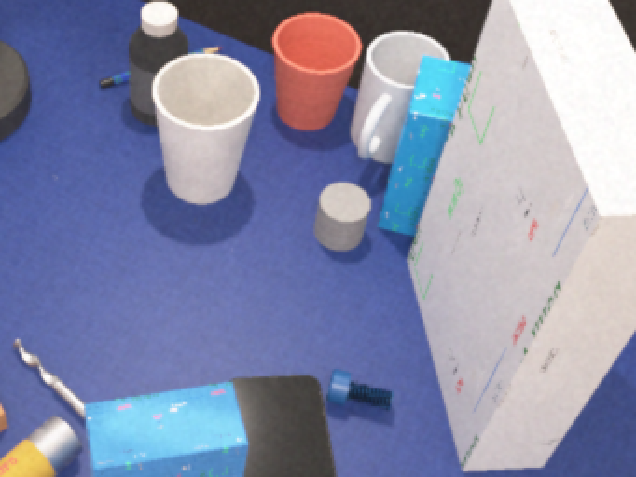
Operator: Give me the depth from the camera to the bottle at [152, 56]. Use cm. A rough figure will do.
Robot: 87 cm
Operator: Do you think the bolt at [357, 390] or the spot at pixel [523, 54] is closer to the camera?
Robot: The spot at pixel [523, 54]
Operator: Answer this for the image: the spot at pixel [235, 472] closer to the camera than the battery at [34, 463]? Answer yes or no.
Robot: Yes
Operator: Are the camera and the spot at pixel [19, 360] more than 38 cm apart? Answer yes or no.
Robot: Yes
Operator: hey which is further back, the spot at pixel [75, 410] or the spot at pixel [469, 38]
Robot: The spot at pixel [469, 38]
